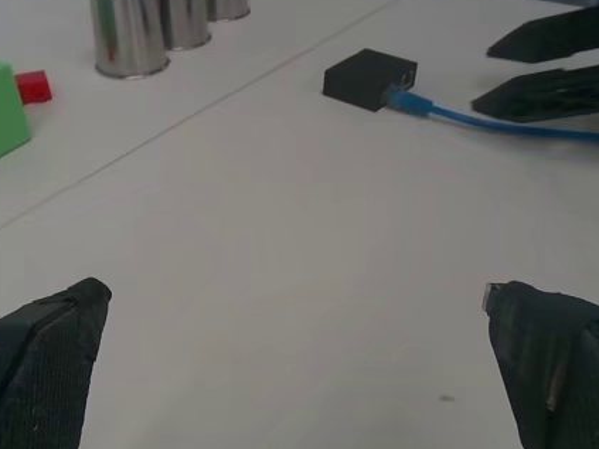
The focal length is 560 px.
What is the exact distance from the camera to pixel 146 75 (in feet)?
1.529

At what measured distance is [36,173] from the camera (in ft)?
1.121

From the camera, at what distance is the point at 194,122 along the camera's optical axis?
0.404 metres

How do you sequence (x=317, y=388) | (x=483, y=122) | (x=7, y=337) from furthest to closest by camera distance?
(x=483, y=122)
(x=317, y=388)
(x=7, y=337)

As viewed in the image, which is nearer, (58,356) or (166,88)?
(58,356)

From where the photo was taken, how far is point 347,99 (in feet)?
1.417

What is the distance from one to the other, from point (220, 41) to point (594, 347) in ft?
1.680

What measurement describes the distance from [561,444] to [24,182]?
0.333 m

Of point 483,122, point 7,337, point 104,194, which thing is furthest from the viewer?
point 483,122

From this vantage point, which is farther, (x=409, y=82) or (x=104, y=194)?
(x=409, y=82)

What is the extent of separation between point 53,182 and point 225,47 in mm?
246

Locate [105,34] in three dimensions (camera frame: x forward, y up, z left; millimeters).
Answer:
(442, 153, 156)

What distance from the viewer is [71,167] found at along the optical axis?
349mm

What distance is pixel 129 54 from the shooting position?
1.483ft

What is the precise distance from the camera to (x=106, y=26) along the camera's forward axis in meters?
0.439

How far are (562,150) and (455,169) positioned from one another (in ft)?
0.252

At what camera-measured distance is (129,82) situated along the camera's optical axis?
1.497 feet

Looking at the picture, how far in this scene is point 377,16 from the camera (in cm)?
60.5

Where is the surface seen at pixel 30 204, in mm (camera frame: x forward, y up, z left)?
(314, 12, 157)

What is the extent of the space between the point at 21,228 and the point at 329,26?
0.391 metres

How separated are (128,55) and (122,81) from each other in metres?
0.021

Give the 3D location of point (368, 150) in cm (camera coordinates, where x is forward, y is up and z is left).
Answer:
(37.8, 4.8, -4.5)
